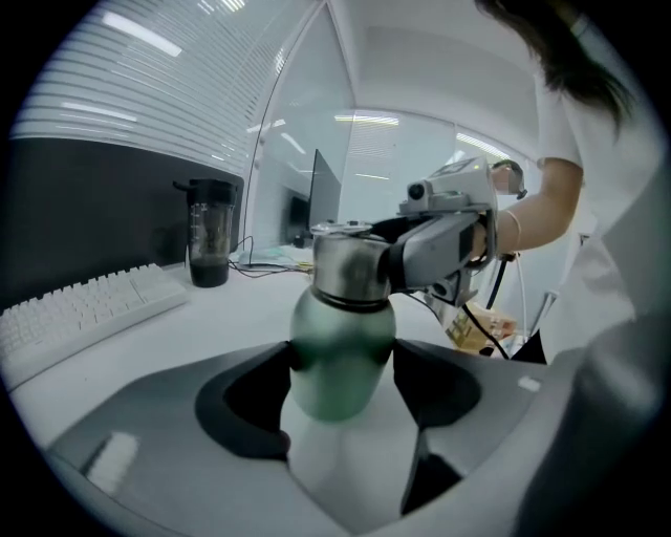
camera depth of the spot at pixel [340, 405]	7.5 centimeters.
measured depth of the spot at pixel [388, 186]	153.6 centimeters.
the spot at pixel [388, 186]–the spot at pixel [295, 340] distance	180.0 centimeters.
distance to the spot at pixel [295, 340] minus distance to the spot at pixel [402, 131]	-129.0 centimeters.
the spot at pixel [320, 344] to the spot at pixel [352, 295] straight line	2.7 centimeters.
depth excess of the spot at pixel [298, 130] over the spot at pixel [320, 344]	57.2 centimeters.
